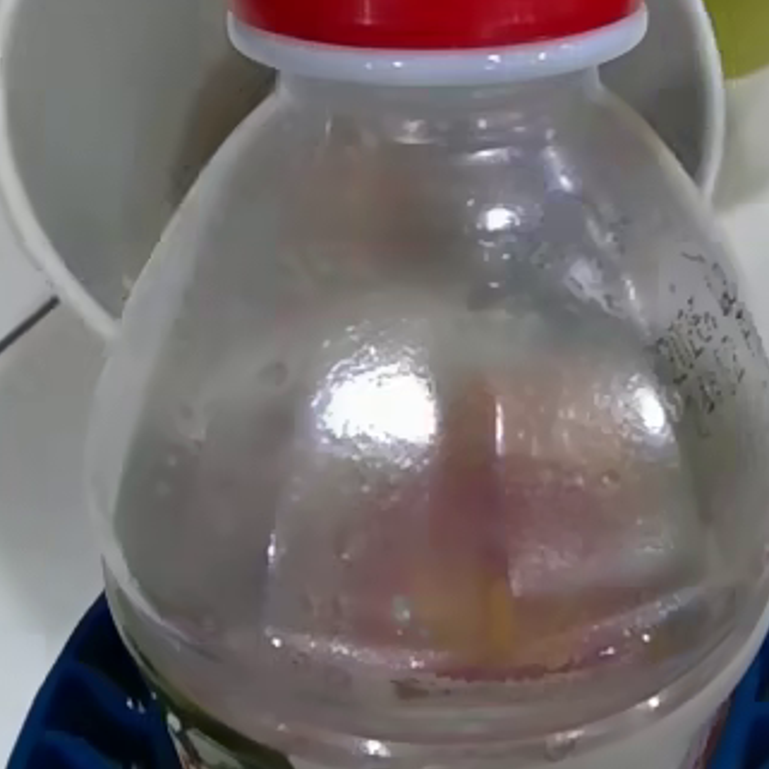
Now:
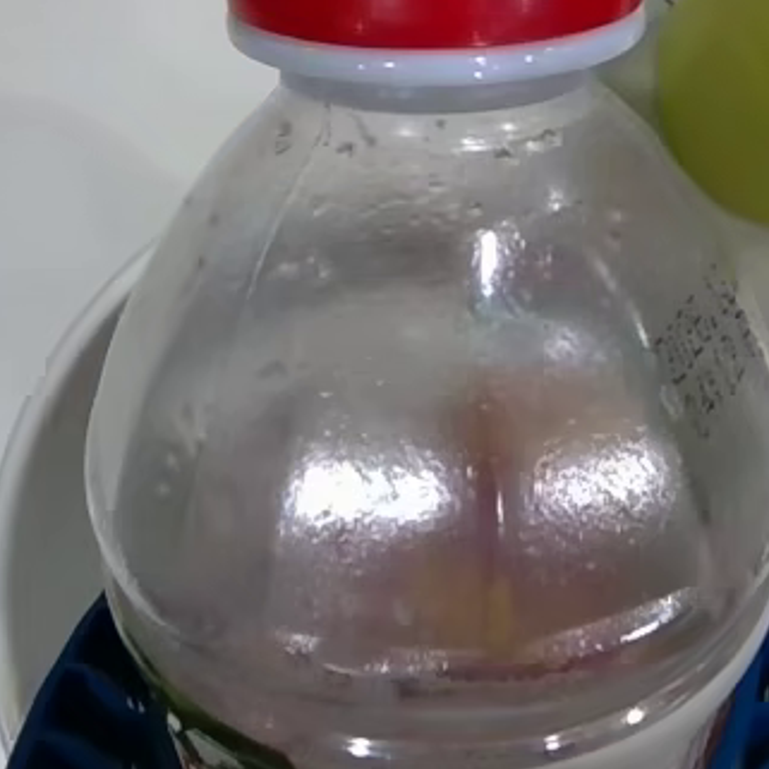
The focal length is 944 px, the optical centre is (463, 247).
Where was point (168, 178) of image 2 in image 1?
hidden
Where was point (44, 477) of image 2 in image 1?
[36, 9]
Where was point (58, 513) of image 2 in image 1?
[45, 54]
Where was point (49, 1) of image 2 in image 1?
out of view
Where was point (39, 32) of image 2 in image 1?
out of view
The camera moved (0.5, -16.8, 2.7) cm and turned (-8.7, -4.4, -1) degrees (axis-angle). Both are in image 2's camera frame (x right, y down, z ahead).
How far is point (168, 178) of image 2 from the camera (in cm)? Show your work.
In image 1: hidden, so can't triangulate
Estimated depth ≈ 46.6 cm
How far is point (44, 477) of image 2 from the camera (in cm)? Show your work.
In image 1: (36, 9)
Lens distortion: small
Corrected for the turn = (36, 9) rotated by (8.7, 4.4, 1) degrees = (107, -148)
Shift in y = -148 − 477 = -625 px
Pixels from centre = -148 − 247 = -395 px
Depth = (focal length × move down − pixels from centre × move ahead) ÷ shift = (944 × (-16.8) − (-395) × 2.7) ÷ (-625) = (-15859.2 − (-1066.5)) ÷ (-625) = -14792.7 ÷ (-625) = 23.7 cm
